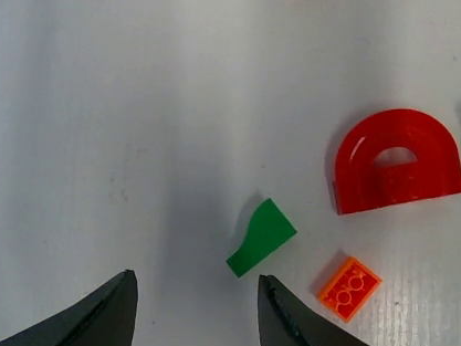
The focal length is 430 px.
Of the small orange brick @ (348, 287) and the red arch @ (399, 164), the object located farther from the end-effector's fingertips is the red arch.
With the green wedge @ (261, 237) as the reference, the small orange brick @ (348, 287) lies to the right in the picture.
Along the image's vertical axis, the green wedge @ (261, 237) is displaced from the red arch @ (399, 164) in this direction: down.
